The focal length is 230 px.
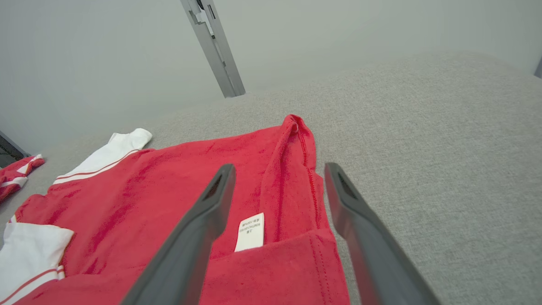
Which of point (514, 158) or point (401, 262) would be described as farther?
point (514, 158)

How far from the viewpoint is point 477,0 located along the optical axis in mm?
562

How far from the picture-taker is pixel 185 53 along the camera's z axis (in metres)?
0.676

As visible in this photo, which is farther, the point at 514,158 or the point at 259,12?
the point at 259,12

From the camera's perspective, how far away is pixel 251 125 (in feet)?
1.102

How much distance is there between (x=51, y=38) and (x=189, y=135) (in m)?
0.682

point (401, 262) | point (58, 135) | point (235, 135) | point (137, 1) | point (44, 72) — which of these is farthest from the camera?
point (58, 135)

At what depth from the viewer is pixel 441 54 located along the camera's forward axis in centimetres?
38.4

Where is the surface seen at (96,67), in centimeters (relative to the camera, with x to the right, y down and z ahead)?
(-55.9, -27.0, 71.0)

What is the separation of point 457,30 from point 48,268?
961mm

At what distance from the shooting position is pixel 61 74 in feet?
2.381

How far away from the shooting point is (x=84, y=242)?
0.776ft

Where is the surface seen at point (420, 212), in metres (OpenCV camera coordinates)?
(0.122, 0.049, 0.183)

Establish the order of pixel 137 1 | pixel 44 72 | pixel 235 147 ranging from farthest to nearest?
pixel 44 72
pixel 137 1
pixel 235 147

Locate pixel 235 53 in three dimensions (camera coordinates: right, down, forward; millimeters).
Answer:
(-104, -295, 672)

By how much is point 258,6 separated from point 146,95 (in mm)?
471

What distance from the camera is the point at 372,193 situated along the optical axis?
0.206 m

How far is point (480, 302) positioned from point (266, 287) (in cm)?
13.8

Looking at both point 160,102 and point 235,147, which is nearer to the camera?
point 235,147

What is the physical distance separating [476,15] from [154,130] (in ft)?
2.810

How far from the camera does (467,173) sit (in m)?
0.197

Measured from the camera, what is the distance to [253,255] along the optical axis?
17.5 centimetres

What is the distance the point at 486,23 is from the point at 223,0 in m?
0.721
